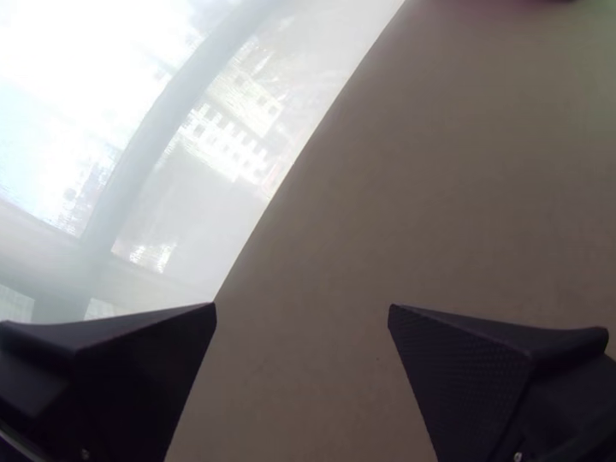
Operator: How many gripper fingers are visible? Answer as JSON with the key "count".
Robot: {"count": 2}
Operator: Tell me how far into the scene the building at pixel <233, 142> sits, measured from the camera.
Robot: 49.1 cm
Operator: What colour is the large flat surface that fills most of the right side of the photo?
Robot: Greyish brown
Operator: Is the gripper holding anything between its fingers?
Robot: No, nothing
